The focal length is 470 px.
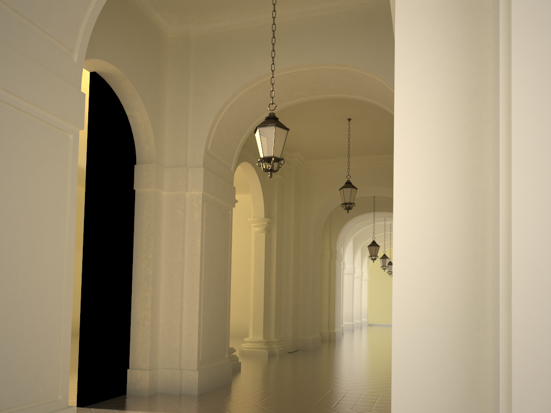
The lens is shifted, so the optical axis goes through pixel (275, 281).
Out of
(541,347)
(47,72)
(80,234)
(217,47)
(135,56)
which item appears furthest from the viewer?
(80,234)

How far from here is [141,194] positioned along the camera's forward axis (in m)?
8.26

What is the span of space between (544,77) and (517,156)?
0.41 meters

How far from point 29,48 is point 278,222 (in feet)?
35.6

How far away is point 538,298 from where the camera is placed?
7.50 feet

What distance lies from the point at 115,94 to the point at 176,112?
1108 mm

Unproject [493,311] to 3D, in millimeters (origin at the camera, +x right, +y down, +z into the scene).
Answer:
(1202, 166, 2602)

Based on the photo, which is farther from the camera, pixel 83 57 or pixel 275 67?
pixel 275 67

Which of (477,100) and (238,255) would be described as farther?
(238,255)

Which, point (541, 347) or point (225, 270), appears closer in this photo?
point (541, 347)

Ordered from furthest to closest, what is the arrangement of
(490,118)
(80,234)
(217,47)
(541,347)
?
(80,234)
(217,47)
(490,118)
(541,347)

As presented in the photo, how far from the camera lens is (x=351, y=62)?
7637 millimetres

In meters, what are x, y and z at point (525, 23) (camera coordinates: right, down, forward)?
(1.26, -1.30, 2.37)

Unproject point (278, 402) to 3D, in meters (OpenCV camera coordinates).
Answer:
(0.06, 1.98, 7.71)

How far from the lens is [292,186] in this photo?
51.6 ft

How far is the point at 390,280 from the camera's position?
1636 inches

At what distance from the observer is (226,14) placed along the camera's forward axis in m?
8.16

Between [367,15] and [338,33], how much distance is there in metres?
0.52

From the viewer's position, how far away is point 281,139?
20.5 feet

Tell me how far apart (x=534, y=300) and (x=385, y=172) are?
14221mm

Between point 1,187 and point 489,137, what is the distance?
164 inches

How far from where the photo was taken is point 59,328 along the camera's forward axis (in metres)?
5.13

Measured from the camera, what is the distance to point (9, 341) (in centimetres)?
451
